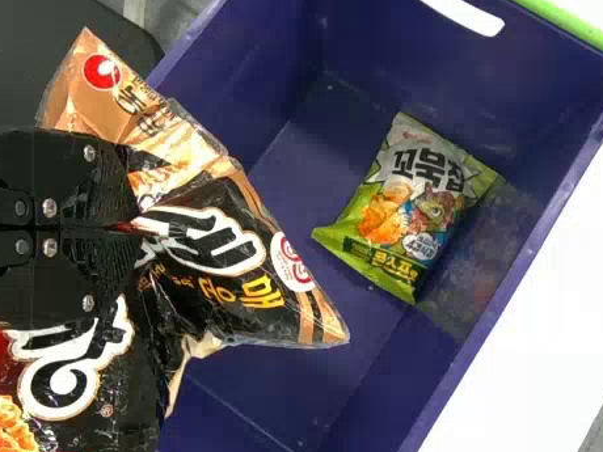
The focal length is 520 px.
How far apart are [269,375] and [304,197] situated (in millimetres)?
137

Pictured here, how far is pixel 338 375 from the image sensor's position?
37.7 cm

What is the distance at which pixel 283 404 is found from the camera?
0.376 metres

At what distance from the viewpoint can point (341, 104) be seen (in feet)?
1.373

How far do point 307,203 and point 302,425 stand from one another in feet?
0.539

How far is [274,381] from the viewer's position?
1.244ft

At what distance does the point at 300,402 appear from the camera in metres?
0.376

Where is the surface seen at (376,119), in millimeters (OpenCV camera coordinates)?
(61, -85, 414)

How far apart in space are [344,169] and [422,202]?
0.069 metres

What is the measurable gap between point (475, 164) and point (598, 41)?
0.470 feet

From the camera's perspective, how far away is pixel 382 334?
0.380 meters

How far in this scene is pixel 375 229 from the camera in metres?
0.379

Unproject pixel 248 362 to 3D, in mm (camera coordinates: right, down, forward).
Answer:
(-39, 101, 381)

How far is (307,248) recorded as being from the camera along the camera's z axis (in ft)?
1.297

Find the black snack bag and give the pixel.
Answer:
(84,366)
